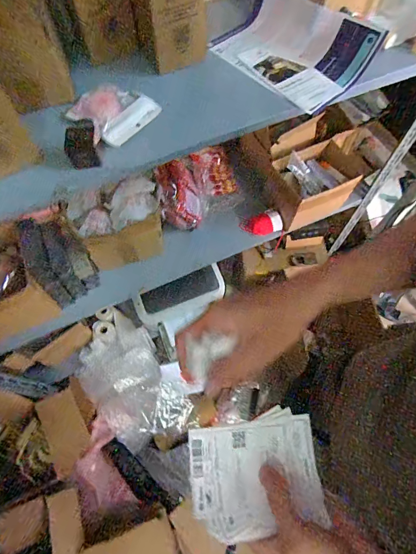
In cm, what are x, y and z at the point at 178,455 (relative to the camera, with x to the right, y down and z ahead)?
(-11.1, 65.0, 128.0)

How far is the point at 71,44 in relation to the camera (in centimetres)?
57.3

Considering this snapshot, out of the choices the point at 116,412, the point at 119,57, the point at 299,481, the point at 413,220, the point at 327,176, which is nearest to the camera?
the point at 299,481

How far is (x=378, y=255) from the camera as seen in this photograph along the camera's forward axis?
1285 mm

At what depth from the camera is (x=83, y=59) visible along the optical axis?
1.947 feet

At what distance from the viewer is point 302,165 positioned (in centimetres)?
96.9

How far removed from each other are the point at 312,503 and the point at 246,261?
1037 mm

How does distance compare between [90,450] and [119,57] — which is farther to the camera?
[90,450]

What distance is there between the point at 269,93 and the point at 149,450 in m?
1.297

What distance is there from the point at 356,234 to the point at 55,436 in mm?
1432

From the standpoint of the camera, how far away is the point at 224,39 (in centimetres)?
66.3

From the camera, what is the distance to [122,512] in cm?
120.1

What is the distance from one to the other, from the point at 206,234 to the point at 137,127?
60.1cm

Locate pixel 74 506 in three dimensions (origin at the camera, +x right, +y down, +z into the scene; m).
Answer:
(-0.441, 0.749, 1.142)

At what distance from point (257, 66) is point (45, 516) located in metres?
1.385

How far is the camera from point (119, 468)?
1272mm

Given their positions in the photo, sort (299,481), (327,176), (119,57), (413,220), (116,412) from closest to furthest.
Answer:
1. (299,481)
2. (119,57)
3. (327,176)
4. (413,220)
5. (116,412)

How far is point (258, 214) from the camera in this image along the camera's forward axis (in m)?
1.042

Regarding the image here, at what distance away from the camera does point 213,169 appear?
1102mm

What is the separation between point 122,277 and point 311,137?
822mm

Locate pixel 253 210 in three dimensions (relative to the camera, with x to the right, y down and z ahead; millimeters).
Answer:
(143, -214, 1037)

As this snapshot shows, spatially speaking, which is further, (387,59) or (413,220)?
(413,220)

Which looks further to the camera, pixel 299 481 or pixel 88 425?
pixel 88 425
